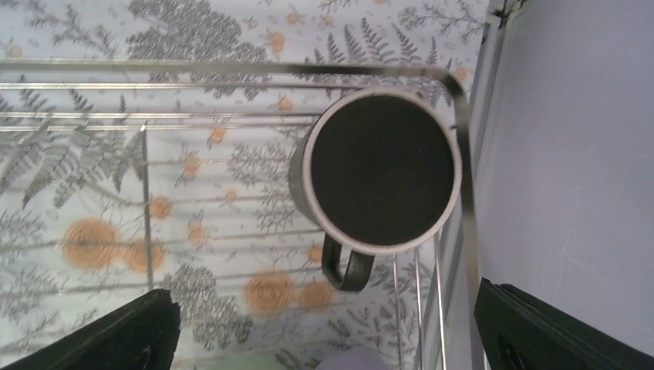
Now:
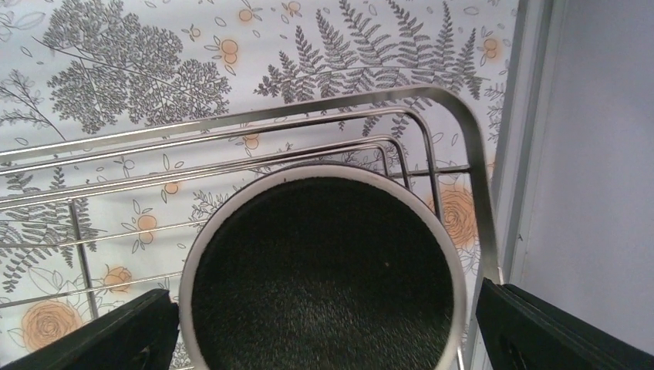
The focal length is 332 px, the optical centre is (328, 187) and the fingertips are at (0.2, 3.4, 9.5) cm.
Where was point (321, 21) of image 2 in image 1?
[347, 33]
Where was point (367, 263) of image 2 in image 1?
[408, 149]
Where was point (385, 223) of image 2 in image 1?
[419, 126]
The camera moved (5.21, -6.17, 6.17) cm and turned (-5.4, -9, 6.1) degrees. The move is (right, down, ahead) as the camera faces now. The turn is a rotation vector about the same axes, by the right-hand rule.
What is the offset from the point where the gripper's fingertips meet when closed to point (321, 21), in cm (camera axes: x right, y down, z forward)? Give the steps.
Same point in image 1: (347, 33)
Lens distortion: small
Without the rotation = (347, 33) rotated by (5.4, 9, -6.1) degrees = (383, -14)
Parallax in x = 383 − 321 = 62 px
Pixels from centre = 383 − 328 = 55 px
Depth = (focal length × move right − pixels from centre × move ahead) / parallax = (332 × 5.21 − 55 × 6.17) / 62 = (1729.72 − 339.35) / 62 = 1390.37 / 62 = 22.4 cm
Right of the camera = (x − centre x) × depth / focal length = (321 − 328) × 22.4 / 332 = -0.5 cm
Down from the camera = (y − centre y) × depth / focal length = (21 − 187) × 22.4 / 332 = -11.2 cm
From the fingertips = (right, down, depth) − fingertips = (-0.5, -11.2, 22.4) − (0.2, 3.4, 9.5) = (-0.7, -14.6, 12.9) cm
Between the fingers? no
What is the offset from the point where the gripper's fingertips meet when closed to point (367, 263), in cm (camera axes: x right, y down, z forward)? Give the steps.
Same point in image 1: (408, 149)
Lens distortion: small
Without the rotation = (408, 149) rotated by (5.4, 9, -6.1) degrees = (461, 102)
Parallax in y = 102 − 263 = -161 px
Pixels from centre = 102 − 187 = -85 px
Depth = (focal length × move down − pixels from centre × move ahead) / parallax = (332 × (-6.17) − (-85) × 6.17) / (-161) = (-2048.44 − (-524.45)) / (-161) = -1523.99 / (-161) = 9.5 cm
Right of the camera = (x − centre x) × depth / focal length = (367 − 328) × 9.5 / 332 = 1.1 cm
Down from the camera = (y − centre y) × depth / focal length = (263 − 187) × 9.5 / 332 = 2.2 cm
From the fingertips = (right, down, depth) − fingertips = (1.1, 2.2, 9.5) − (0.2, 3.4, 9.5) = (0.9, -1.2, 0.0) cm
Between the fingers? maybe
